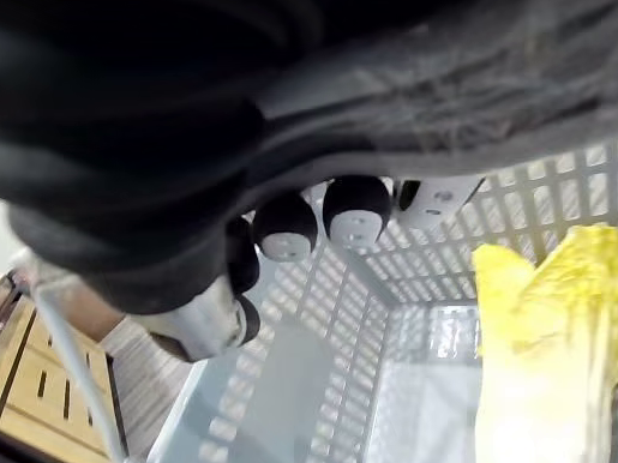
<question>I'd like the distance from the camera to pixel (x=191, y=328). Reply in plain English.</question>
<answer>I'd estimate 8.5 centimeters.</answer>
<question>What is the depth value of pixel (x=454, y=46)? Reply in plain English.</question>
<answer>Estimated at 6.2 centimeters.</answer>
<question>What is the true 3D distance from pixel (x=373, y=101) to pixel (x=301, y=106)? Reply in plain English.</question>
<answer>My estimate is 1.3 centimeters.</answer>
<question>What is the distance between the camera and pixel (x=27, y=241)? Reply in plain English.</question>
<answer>Around 6.3 centimeters.</answer>
